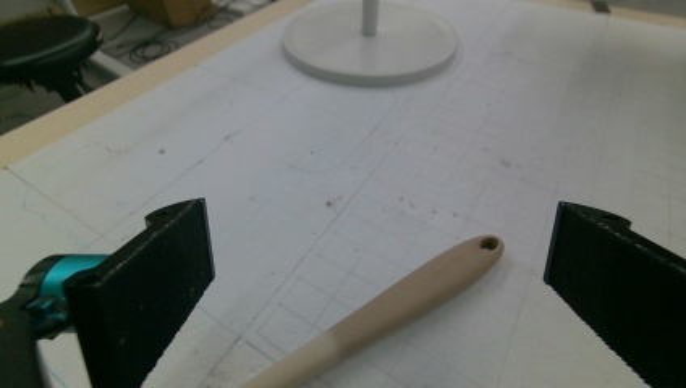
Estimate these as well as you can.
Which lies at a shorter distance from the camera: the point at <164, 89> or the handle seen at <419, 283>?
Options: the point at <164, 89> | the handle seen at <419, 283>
the handle seen at <419, 283>
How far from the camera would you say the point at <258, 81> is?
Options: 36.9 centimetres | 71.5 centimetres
36.9 centimetres
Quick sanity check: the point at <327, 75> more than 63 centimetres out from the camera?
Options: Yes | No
No
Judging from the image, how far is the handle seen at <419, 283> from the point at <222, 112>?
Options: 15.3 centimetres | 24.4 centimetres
24.4 centimetres
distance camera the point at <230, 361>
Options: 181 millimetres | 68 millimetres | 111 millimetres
181 millimetres
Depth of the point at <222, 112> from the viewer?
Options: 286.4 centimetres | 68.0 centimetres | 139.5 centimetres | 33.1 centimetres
33.1 centimetres
